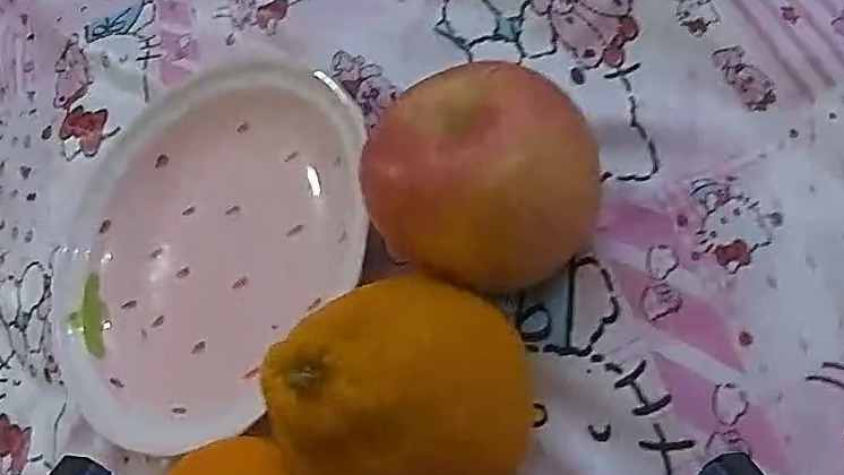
1. Looking at the red apple near <481, 187>, how wide is it (centimeters)? Roughly is fine. Format: JSON
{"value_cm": 8}
2. depth of the pink plate
Use centimeters. Roughly is fine. Format: JSON
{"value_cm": 35}
